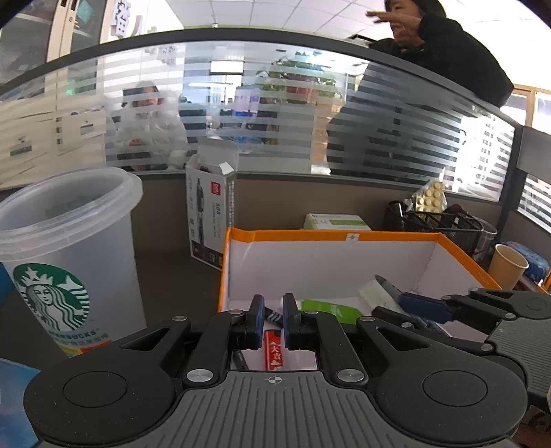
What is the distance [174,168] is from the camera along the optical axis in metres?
0.356

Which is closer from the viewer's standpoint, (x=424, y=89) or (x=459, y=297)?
(x=459, y=297)

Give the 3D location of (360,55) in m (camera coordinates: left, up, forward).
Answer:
(-0.127, 0.275, 0.300)

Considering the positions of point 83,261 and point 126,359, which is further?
point 83,261

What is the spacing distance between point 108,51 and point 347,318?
1.644 feet

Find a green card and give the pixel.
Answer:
(331, 308)

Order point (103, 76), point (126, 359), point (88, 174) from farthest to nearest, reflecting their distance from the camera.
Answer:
point (103, 76) → point (88, 174) → point (126, 359)

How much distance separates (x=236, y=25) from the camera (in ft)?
10.602

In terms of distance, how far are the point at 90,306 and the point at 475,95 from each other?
659mm

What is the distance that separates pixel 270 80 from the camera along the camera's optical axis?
0.312 m

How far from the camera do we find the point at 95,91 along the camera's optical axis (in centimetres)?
27.1

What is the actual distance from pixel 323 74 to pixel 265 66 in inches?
3.36

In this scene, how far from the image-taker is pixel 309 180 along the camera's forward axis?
386 mm

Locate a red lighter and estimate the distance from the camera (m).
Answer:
(274,348), 0.248 m

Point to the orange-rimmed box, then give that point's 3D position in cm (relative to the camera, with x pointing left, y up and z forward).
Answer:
(331, 235), at (-6.1, 0.3, 28.5)

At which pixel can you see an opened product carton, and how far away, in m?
(212,207), 0.325 m

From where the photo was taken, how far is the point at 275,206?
15.75 inches

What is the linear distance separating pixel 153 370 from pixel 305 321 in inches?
2.50

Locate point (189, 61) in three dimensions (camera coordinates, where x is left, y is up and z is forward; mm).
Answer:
(122, 247, 281)

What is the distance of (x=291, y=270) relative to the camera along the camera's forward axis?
0.983ft

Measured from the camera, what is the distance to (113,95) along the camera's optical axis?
28.3cm
